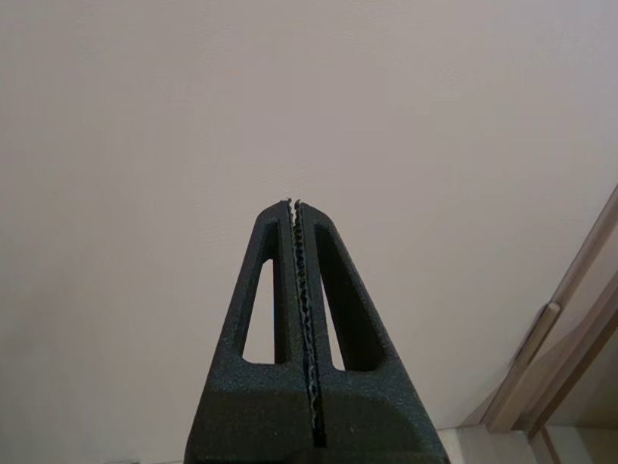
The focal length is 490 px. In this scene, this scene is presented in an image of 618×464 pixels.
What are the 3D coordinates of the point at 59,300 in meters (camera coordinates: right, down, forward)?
(-0.252, 0.069, 0.460)

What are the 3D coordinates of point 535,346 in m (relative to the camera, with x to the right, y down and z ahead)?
(0.287, 0.147, 0.657)

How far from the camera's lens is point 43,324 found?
481 millimetres

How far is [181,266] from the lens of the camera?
1.501ft

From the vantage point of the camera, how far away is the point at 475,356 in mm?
669

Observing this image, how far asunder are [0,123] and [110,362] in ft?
1.044

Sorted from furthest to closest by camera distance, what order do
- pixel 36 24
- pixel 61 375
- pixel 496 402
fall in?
pixel 496 402 → pixel 61 375 → pixel 36 24

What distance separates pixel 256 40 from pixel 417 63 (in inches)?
4.62

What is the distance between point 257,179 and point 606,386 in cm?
64.3

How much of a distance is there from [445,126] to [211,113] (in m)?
0.186

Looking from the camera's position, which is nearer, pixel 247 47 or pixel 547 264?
pixel 247 47

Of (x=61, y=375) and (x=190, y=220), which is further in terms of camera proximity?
(x=61, y=375)

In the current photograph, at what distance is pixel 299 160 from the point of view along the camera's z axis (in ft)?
1.311

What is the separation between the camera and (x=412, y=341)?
620 millimetres

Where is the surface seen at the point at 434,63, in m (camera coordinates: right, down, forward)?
(0.088, -0.120, 0.364)

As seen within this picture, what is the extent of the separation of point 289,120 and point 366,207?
0.119m

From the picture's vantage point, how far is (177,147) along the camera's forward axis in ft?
1.215

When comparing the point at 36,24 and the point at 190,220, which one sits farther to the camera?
the point at 190,220

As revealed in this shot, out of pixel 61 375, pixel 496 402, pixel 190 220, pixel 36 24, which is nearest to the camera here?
pixel 36 24

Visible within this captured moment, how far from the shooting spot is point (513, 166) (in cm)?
44.6

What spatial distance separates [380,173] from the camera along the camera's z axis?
0.425 metres

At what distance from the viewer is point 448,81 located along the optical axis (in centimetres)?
37.6

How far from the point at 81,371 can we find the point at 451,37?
1.694ft
